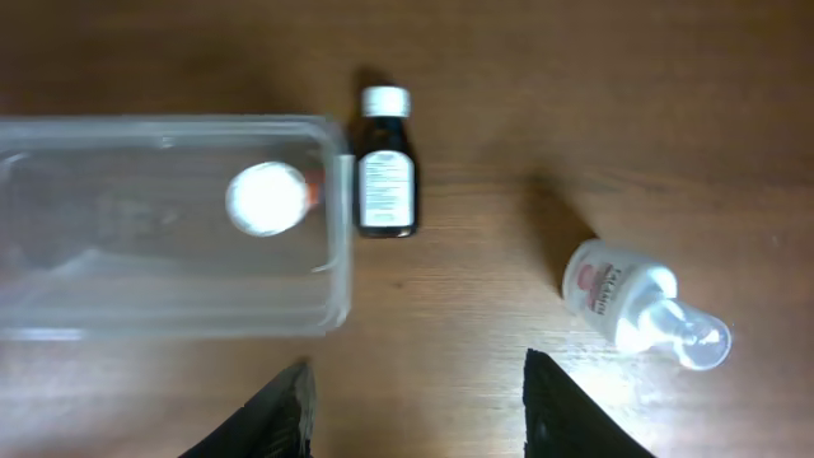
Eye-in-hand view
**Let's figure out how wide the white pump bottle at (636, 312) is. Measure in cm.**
I'd estimate 5.8 cm.

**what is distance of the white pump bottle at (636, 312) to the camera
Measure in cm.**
About 24.9 cm from the camera.

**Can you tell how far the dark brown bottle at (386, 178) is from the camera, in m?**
I'd say 0.305 m.

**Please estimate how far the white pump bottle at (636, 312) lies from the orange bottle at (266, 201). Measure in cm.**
22.3 cm

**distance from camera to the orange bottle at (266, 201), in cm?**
Around 20.1 cm.

